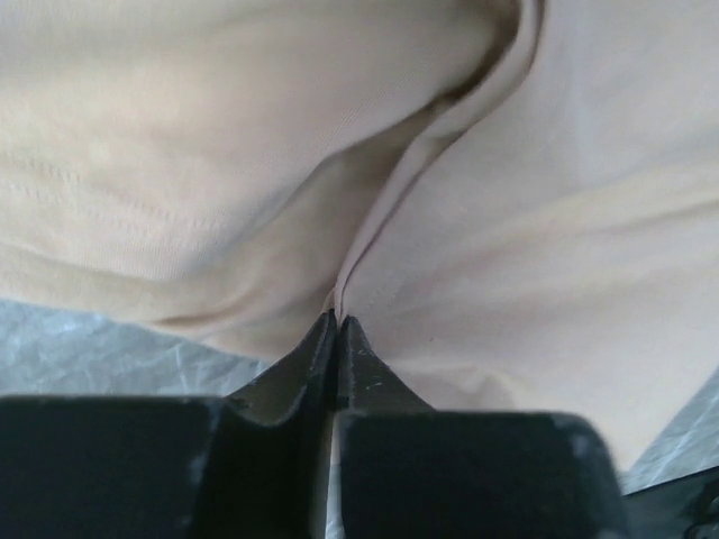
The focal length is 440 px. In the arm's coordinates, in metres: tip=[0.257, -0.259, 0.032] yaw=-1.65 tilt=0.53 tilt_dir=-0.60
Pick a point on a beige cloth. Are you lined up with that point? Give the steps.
Beige cloth: pixel (200, 152)
Where the gripper would land: (332, 306)
Offset right in the image ≈ -0.037 m
Offset up in the image ≈ 0.059 m
Image right, in the arm's axes = (cos(yaw), sin(yaw)) = (cos(-1.65), sin(-1.65)) = (-0.079, -0.997)
Image up, in the arm's axes = (-sin(yaw), cos(yaw)) = (0.997, -0.079)
Move = offset right × image right + offset up × image up = -0.037 × (-0.079, -0.997) + 0.059 × (0.997, -0.079) = (0.062, 0.032) m
Target = tip + move = (0.257, -0.259) + (0.062, 0.032) = (0.319, -0.227) m
Length of the move = √(0.062² + 0.032²) = 0.070 m
Lined up (within 0.02 m)? 0.070 ≥ 0.02, so no
